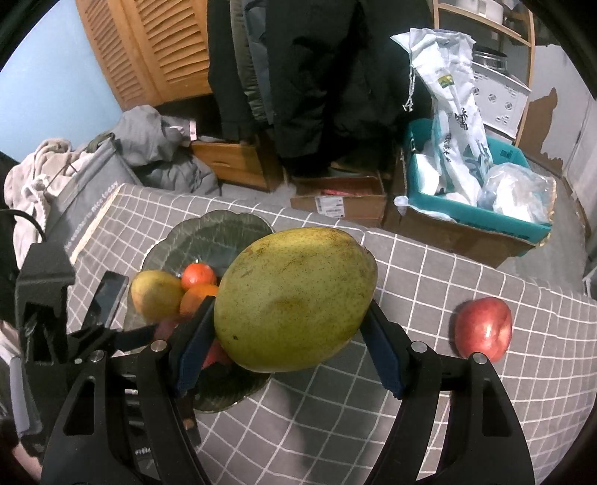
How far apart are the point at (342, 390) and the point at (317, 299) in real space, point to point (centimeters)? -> 16.2 cm
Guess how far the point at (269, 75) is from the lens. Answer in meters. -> 0.355 m
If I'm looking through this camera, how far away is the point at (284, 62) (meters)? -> 0.308 m
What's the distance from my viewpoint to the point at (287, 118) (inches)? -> 16.0 in
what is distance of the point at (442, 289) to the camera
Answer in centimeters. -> 22.1 cm
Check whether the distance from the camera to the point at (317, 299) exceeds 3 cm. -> yes
